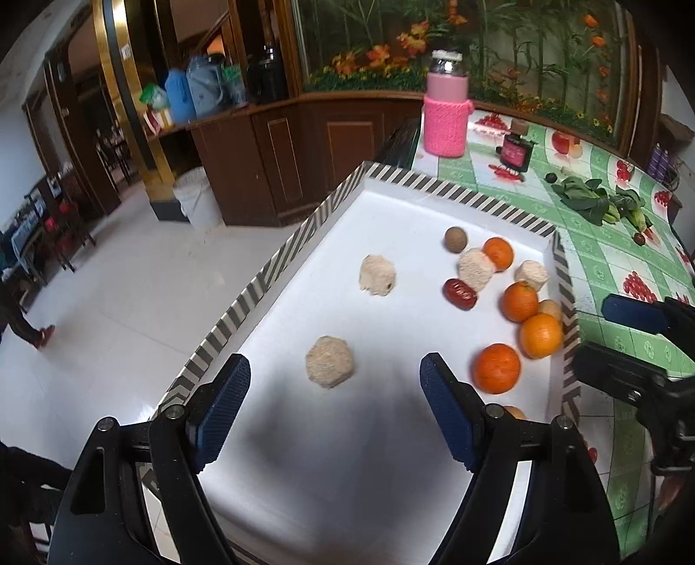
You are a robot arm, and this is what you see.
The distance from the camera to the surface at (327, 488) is 11.8cm.
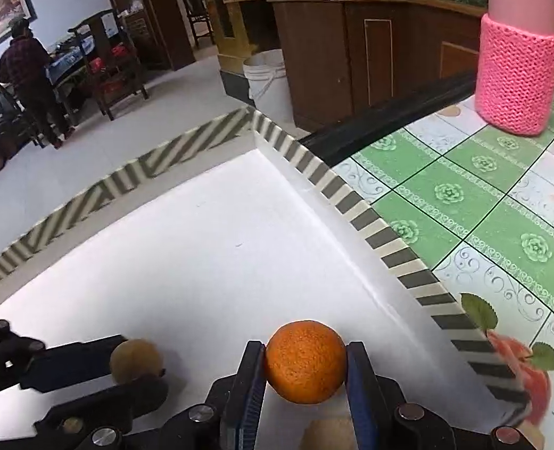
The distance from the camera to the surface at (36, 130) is 274.0cm.
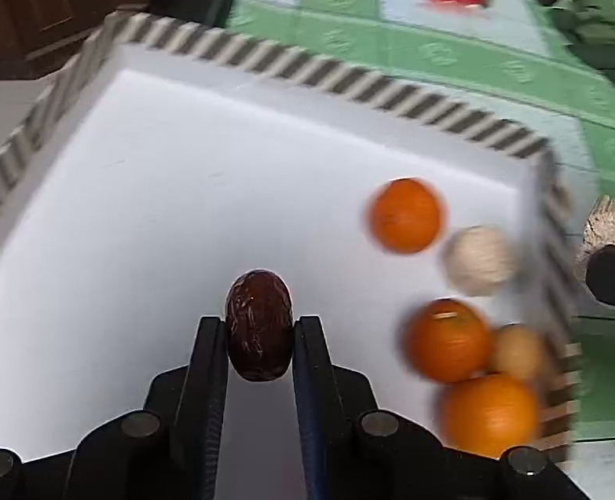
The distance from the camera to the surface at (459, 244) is 19.4cm.
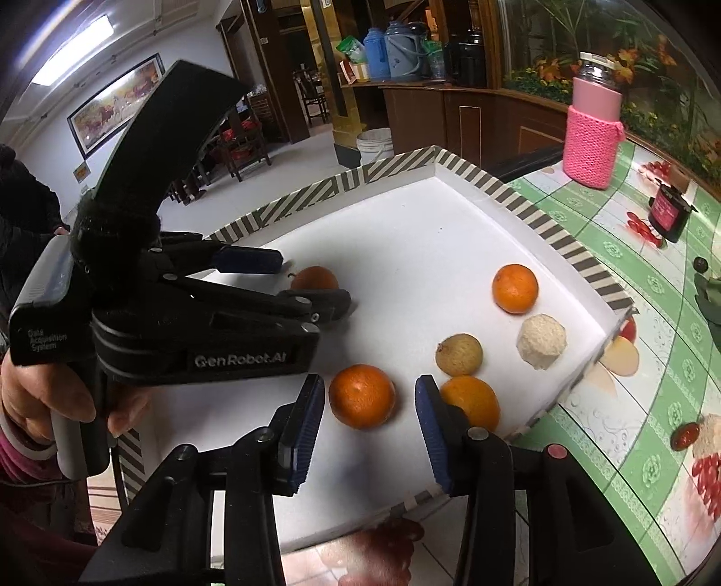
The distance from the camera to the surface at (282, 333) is 9.3cm.
